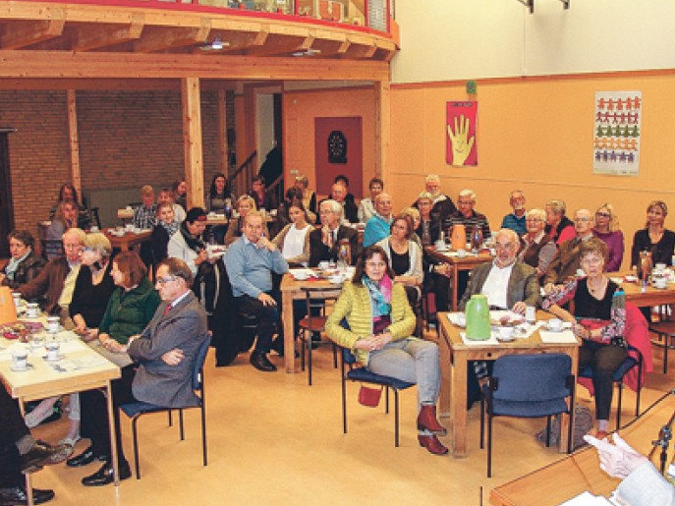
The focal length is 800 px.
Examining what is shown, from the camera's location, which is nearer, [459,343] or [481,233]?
[459,343]

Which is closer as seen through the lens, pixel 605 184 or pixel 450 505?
pixel 450 505

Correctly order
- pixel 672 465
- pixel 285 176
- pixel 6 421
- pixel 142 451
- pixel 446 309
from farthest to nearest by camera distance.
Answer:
pixel 285 176 > pixel 446 309 > pixel 142 451 > pixel 6 421 > pixel 672 465

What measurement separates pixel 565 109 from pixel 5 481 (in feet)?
25.6

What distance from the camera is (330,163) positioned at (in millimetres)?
14636

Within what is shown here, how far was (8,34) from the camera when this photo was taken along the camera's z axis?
8.71 meters

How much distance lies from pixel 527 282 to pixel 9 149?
10.9m

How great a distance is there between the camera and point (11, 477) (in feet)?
16.3

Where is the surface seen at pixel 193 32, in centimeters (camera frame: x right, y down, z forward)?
(-164, -251, 922)

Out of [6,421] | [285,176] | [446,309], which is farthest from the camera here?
[285,176]

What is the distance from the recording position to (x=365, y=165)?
1386 cm

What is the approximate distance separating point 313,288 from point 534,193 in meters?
4.68

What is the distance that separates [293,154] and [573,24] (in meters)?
6.80

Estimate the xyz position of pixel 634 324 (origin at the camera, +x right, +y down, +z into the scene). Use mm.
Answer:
(2116, 511, 5686)

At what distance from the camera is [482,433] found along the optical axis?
5.71m

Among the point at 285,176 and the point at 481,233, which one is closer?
the point at 481,233

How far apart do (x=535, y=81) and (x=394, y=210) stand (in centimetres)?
357

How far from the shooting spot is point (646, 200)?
9.20 meters

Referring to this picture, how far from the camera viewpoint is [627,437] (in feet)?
13.3

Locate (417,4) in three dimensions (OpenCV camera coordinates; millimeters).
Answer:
(1214, -3785, 12250)

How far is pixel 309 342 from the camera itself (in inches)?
273

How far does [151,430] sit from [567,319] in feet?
10.6

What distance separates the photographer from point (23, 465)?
483 cm
